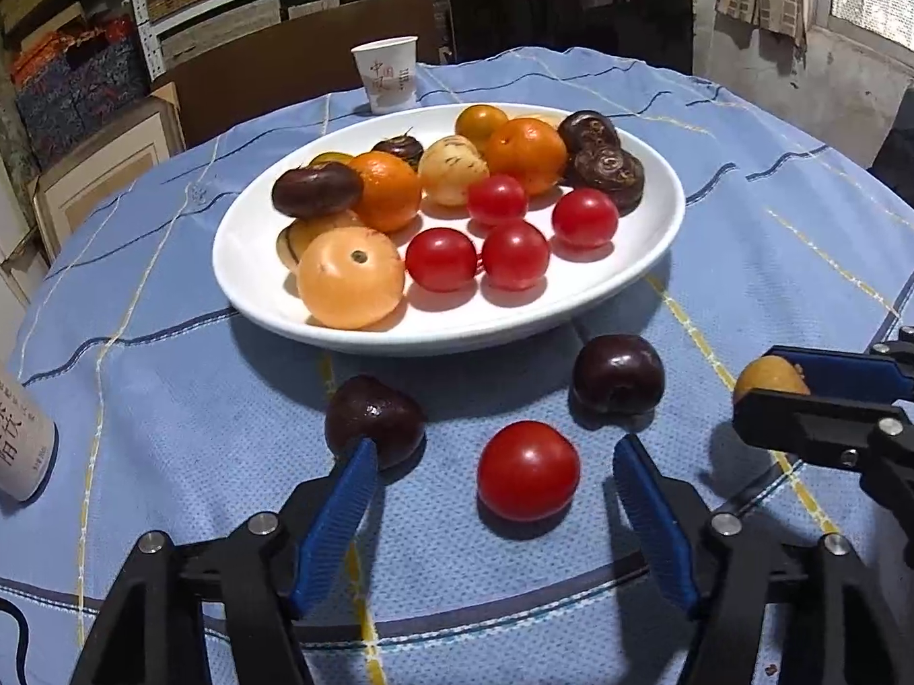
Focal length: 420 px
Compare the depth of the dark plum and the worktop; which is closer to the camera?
The dark plum.
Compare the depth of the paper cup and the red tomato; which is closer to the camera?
The red tomato.
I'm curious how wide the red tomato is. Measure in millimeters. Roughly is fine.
Around 30 mm across.
